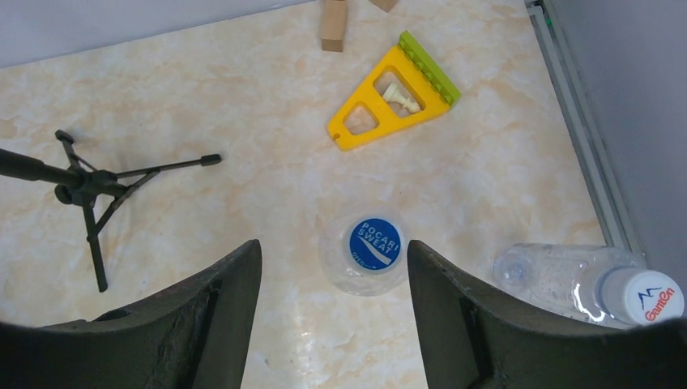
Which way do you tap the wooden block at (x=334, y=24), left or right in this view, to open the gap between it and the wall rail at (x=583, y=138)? left
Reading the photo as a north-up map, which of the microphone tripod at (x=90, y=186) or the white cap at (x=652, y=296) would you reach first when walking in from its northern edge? the microphone tripod
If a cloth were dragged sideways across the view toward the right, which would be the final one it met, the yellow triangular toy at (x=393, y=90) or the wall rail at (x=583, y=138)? the wall rail
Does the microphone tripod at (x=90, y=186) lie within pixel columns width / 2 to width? no
